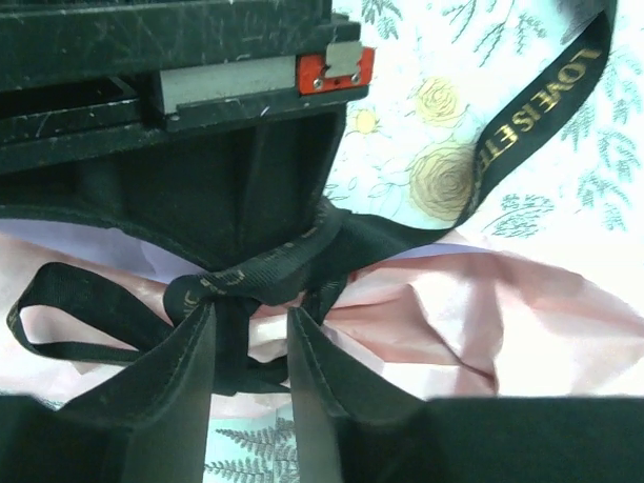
From the wrist camera, does the black ribbon show up left or right of the gripper?
=> Right, no doubt.
How far is the pink paper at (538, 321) from where the fingertips are?
=> About 97 mm.
What's the approach distance from the fingertips to the black ribbon?
=> I'd say 27 mm.
